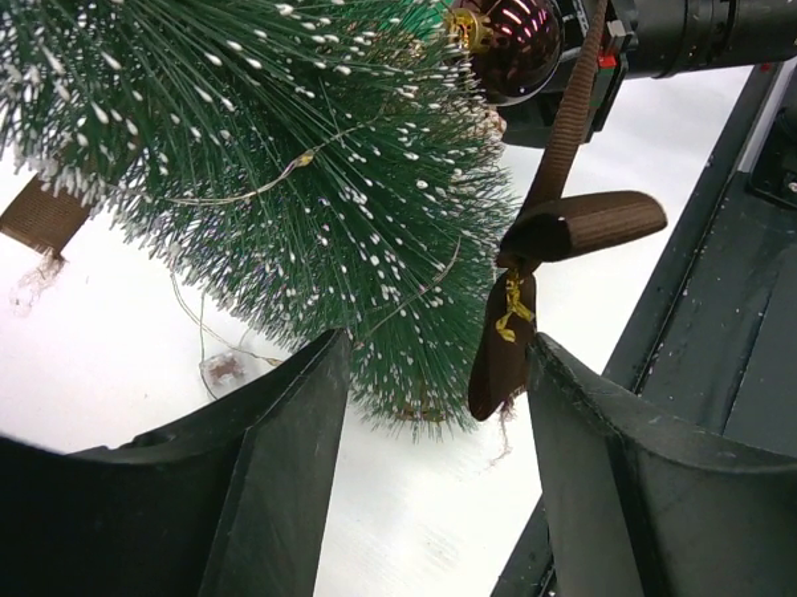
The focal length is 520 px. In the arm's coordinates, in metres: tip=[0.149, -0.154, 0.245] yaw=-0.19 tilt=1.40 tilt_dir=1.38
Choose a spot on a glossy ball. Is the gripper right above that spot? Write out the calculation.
Glossy ball: at (517, 63)
Where the gripper would land: (439, 479)
Gap right in the picture ~ 0.025 m
Gap up in the picture ~ 0.070 m
Picture right, in the arm's axes = (cos(yaw), sin(yaw)) = (cos(-0.19), sin(-0.19)) = (0.982, -0.189)
Picture up, in the arm's axes = (-sin(yaw), cos(yaw)) = (0.189, 0.982)
Move = gap right * picture right + gap up * picture up = 0.025 * (0.982, -0.189) + 0.070 * (0.189, 0.982) = (0.038, 0.064) m
Goal = tip + move = (0.149, -0.154) + (0.038, 0.064) = (0.187, -0.090) m
Distance to move = sqrt(0.038**2 + 0.064**2) = 0.074 m
Lined up (within 0.02 m)? 0.074 >= 0.02, so no
